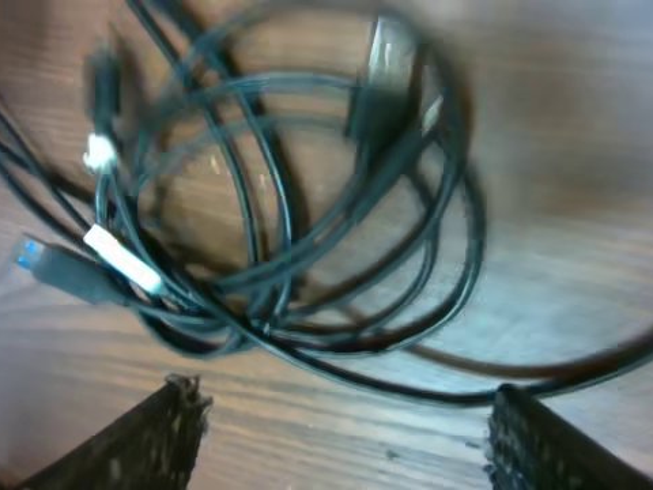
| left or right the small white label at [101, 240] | left |
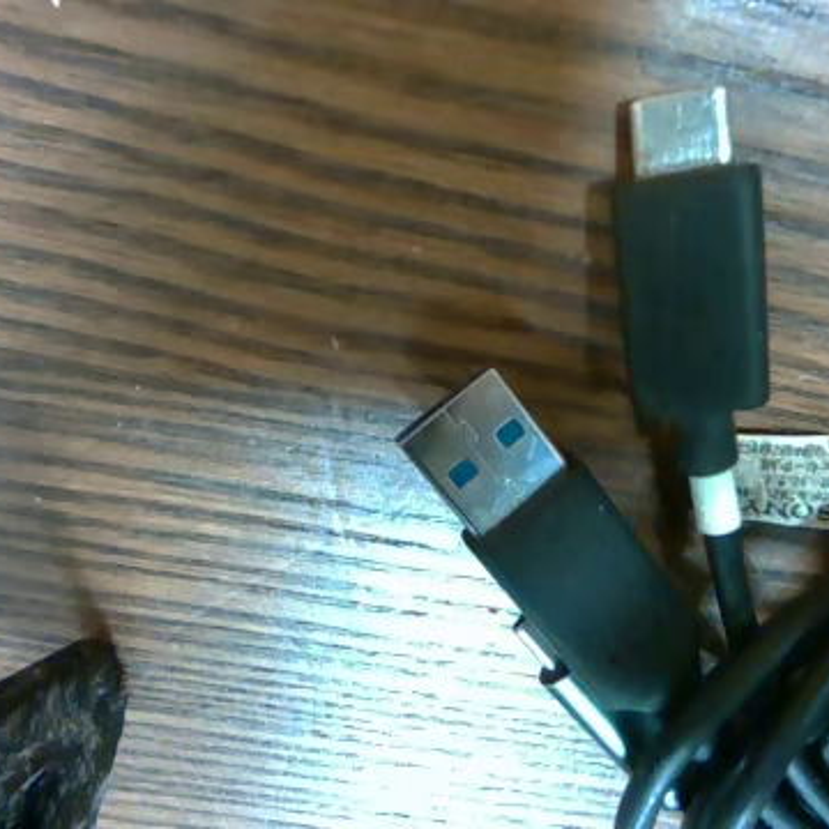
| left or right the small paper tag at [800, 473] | right |
